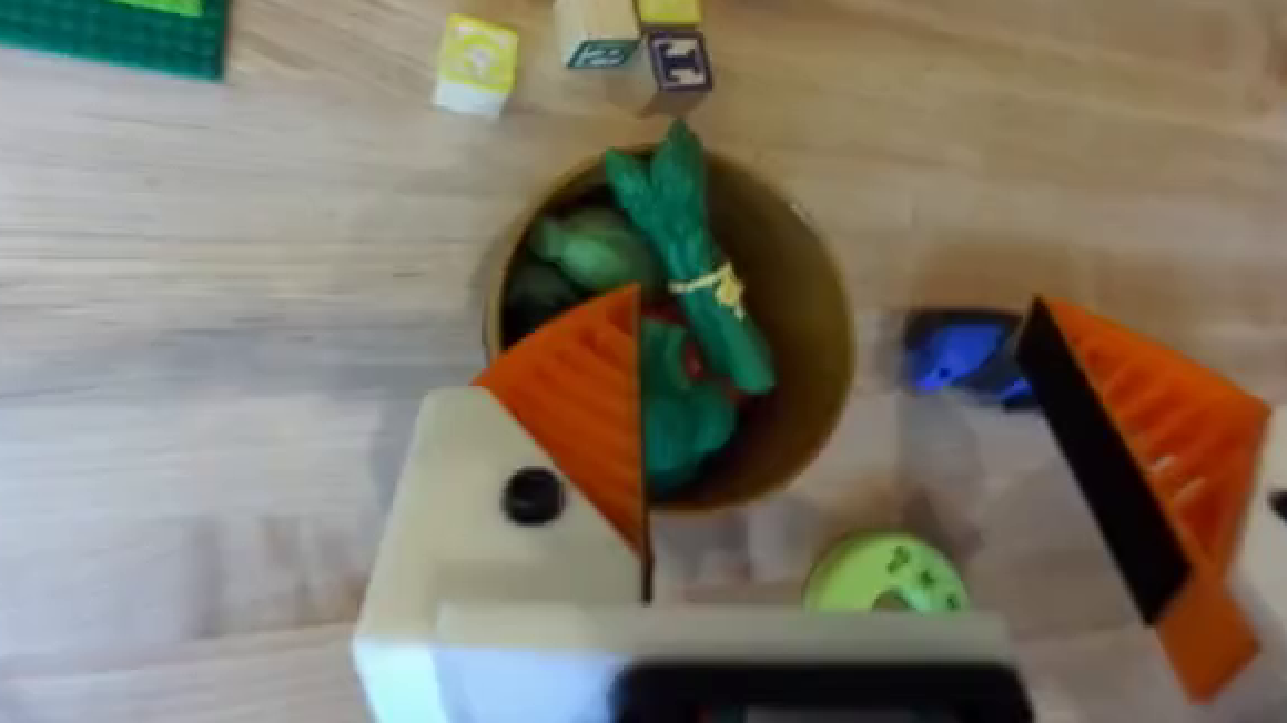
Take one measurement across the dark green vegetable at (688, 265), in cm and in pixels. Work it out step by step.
Actual span ≈ 9.1 cm
Endpoints: (653, 155), (723, 375)
Span in the image = √((723 - 653)² + (375 - 155)²) = 231 px
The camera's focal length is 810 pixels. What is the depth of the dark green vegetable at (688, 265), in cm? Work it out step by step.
Distance = focal length × actual span / span in the image = 810 × 9.1 / 231 = 31.9 cm
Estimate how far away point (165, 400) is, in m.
0.33
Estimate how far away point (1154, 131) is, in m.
0.57
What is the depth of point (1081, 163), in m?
0.54
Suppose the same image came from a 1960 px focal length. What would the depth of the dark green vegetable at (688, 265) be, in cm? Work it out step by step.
Distance = focal length × actual span / span in the image = 1960 × 9.1 / 231 = 77.2 cm
